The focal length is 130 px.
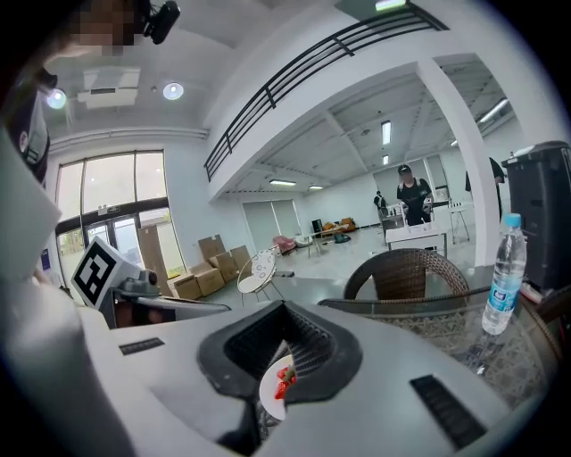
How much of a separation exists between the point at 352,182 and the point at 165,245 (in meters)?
6.92

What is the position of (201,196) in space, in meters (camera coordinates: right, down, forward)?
(-2.419, -1.034, 3.380)

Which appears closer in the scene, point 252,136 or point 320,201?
point 252,136

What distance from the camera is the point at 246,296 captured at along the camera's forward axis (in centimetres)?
199.8

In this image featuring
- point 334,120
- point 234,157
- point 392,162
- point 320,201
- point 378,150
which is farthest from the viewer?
point 320,201

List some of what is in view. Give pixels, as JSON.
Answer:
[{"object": "plate", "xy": [271, 389]}]

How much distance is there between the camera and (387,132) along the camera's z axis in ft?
6.17

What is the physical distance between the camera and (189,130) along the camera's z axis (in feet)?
9.58

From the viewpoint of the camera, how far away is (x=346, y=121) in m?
1.96

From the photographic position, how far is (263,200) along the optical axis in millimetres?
4996

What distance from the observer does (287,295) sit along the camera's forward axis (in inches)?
67.13

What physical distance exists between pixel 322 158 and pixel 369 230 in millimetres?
3200

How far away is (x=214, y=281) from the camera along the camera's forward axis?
2.50 metres

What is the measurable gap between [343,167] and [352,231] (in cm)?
275.7

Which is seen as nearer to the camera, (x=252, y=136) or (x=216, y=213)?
(x=252, y=136)

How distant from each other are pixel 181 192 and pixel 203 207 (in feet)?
2.44

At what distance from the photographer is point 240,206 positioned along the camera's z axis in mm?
4284

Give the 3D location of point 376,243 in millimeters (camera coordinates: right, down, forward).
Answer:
(2384, 262, 3174)
